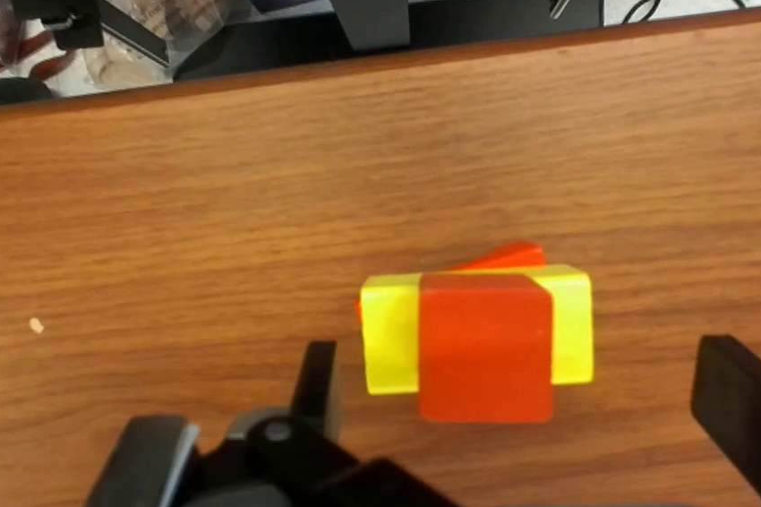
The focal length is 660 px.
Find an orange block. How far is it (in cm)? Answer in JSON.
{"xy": [486, 312], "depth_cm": 15.9}
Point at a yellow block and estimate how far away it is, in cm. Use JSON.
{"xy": [391, 291], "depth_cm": 17.8}
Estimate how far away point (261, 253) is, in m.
0.233
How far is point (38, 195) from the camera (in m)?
0.233
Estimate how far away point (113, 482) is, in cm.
9.9
